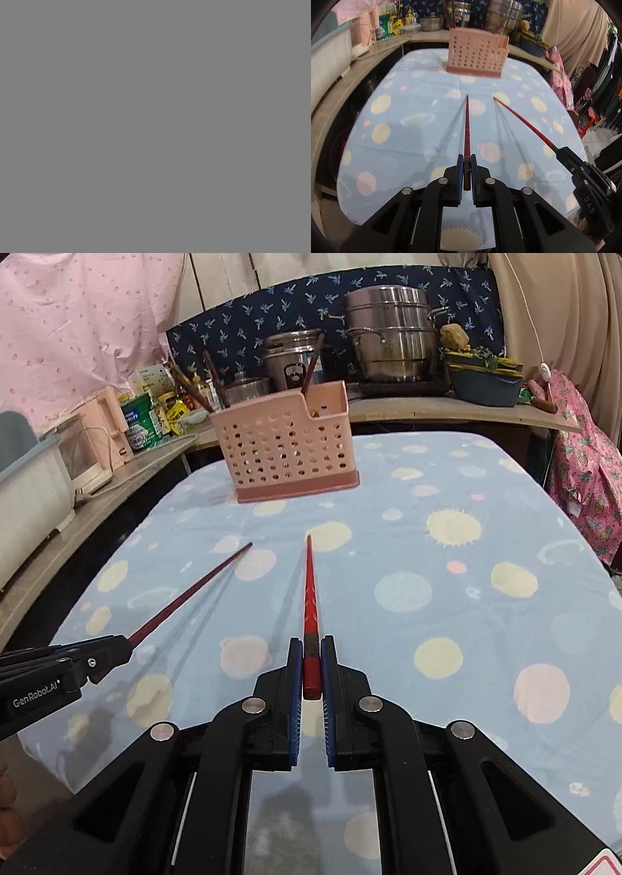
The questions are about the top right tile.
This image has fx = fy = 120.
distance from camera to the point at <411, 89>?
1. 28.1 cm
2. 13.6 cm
1.

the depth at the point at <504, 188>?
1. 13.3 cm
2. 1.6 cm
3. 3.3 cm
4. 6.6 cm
4.

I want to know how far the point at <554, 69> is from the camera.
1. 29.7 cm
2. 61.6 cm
2.

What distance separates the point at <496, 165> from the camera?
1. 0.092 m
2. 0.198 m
2.

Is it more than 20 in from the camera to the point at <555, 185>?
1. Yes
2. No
2.

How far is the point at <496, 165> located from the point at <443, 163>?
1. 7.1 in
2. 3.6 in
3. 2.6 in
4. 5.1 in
2.

